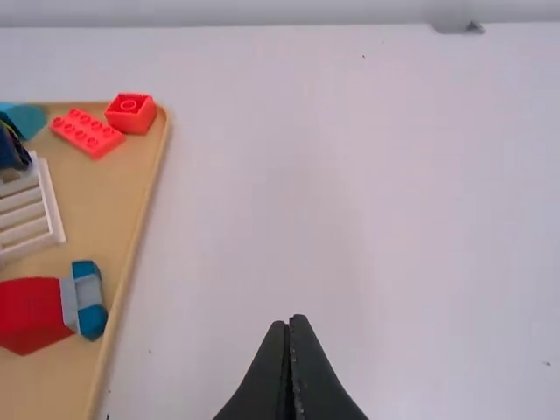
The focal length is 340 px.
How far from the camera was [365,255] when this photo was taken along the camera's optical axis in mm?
238

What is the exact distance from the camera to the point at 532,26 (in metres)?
0.463

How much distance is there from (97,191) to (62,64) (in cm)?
23.2

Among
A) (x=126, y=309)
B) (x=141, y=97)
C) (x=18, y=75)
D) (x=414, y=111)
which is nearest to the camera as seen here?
(x=126, y=309)

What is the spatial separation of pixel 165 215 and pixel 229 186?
0.054 m

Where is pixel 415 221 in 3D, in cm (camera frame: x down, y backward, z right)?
(0.6, -25.7, 9.6)

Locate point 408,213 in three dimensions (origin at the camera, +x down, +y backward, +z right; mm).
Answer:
(0, -261, 92)

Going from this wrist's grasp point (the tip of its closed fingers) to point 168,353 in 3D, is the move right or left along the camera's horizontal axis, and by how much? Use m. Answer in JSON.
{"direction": "left", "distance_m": 0.070}

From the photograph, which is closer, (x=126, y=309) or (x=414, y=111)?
(x=126, y=309)

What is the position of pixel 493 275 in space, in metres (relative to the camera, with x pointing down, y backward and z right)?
(0.042, -0.229, 0.140)

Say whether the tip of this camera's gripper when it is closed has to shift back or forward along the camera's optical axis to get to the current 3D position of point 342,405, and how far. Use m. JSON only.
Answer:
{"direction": "back", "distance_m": 0.041}

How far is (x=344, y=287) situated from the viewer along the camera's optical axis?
8.81 inches

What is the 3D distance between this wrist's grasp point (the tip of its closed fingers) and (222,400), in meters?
0.116

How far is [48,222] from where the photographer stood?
0.234 meters

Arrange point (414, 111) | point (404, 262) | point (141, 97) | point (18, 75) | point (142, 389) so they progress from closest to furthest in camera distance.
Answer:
point (142, 389) < point (404, 262) < point (141, 97) < point (414, 111) < point (18, 75)

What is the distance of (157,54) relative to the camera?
41.1cm

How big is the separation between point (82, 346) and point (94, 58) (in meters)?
0.356

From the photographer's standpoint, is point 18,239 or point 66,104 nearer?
point 18,239

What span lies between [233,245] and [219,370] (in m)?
0.084

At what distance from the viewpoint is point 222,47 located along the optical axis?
42.1 cm

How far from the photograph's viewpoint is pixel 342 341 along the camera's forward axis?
0.202 metres

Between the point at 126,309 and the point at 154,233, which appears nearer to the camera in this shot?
the point at 126,309

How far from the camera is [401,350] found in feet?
0.653

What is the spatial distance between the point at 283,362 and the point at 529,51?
0.519 m

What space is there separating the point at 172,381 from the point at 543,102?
42.4 centimetres

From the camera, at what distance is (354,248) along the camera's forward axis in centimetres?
24.2

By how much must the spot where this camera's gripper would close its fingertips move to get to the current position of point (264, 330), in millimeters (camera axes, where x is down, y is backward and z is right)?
(36, -111, -14)
